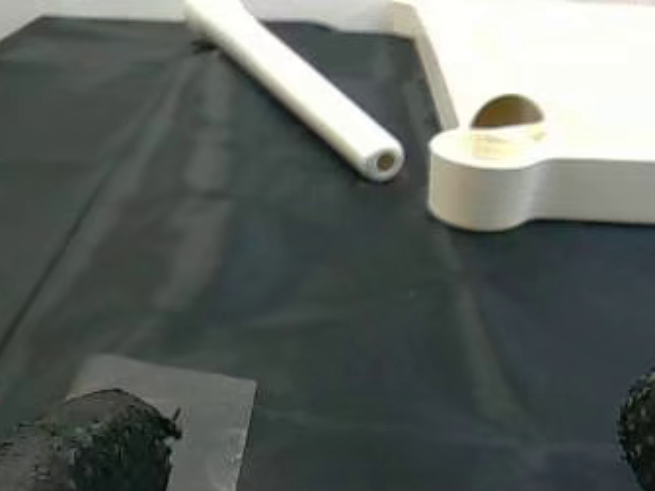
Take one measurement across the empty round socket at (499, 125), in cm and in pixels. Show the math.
Real span ≈ 3.9 cm
Opposite edges: (470, 125), (544, 125)
Span in the image = 544 - 470 = 74 px
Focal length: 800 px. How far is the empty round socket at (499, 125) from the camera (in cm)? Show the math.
Depth = focal length × real span / span in the image = 800 × 3.9 / 74 = 42.2 cm
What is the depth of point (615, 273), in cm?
35.3
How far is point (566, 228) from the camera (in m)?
0.389
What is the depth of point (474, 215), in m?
0.381
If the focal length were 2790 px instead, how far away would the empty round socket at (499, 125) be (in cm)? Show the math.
Depth = focal length × real span / span in the image = 2790 × 3.9 / 74 = 147.0 cm
